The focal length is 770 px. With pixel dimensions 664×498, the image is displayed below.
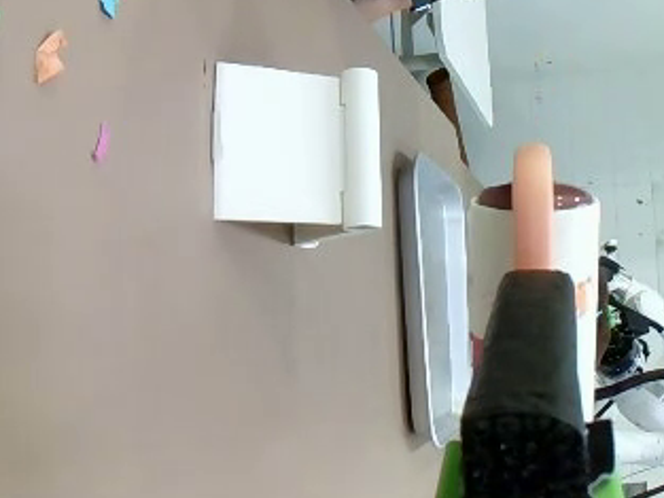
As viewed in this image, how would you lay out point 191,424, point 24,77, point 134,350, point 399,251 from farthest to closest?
point 399,251
point 191,424
point 134,350
point 24,77

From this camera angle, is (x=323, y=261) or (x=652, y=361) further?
(x=652, y=361)

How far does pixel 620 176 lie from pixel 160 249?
380.5 centimetres

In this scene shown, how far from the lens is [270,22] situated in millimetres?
569

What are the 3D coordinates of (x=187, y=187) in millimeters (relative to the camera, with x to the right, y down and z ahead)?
(-85, -36, 448)

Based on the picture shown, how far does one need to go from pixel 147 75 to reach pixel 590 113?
388.4cm

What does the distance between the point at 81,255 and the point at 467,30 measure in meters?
1.346

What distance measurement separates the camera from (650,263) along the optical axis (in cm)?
373.6

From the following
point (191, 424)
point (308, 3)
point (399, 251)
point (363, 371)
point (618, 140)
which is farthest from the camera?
point (618, 140)

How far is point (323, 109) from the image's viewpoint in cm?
50.5

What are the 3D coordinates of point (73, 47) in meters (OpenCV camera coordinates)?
(-0.126, -0.094, 0.346)

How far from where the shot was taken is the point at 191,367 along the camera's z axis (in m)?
0.435

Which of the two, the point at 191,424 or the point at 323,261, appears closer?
the point at 191,424

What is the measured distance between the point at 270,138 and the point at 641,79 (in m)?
3.860

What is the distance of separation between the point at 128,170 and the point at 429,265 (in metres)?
0.661

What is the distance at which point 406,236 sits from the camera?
2.894ft

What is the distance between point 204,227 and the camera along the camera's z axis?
1.524ft

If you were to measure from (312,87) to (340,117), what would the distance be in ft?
0.089

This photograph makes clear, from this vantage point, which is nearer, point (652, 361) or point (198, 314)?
point (198, 314)

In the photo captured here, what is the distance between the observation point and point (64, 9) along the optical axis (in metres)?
0.339

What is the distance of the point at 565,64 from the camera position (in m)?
4.019

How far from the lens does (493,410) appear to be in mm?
109

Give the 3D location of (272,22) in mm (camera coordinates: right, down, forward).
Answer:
(-49, -173, 574)
